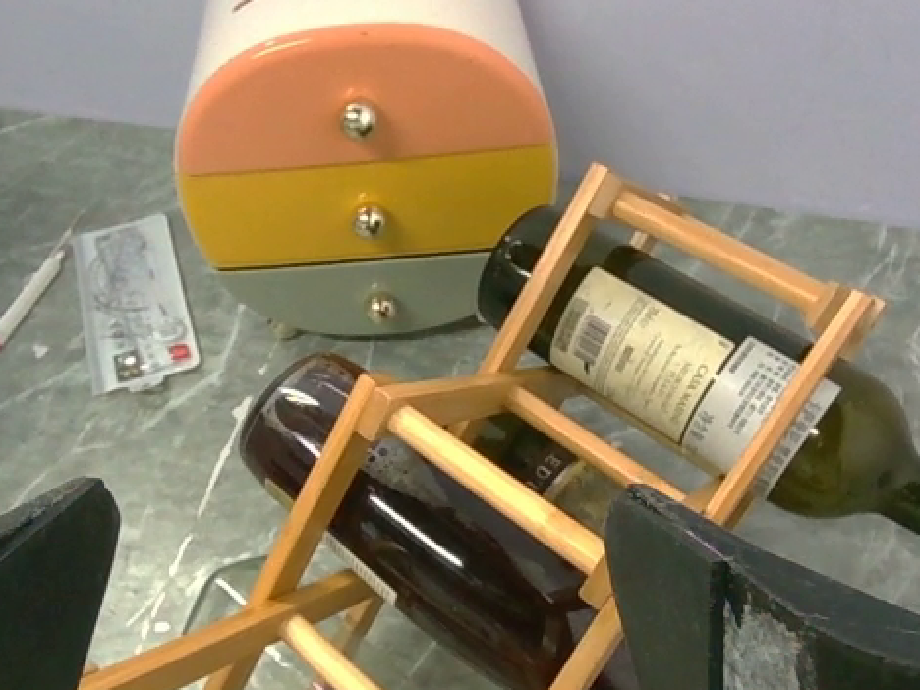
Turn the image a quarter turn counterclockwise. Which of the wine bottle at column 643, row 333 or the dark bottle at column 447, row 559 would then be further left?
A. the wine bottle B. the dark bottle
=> A
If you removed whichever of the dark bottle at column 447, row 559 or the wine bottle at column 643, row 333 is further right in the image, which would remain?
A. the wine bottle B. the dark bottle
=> B
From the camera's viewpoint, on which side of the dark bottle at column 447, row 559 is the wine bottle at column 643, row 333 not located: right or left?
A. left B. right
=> A
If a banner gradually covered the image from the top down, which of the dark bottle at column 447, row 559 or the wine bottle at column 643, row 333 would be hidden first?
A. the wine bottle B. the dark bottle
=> A
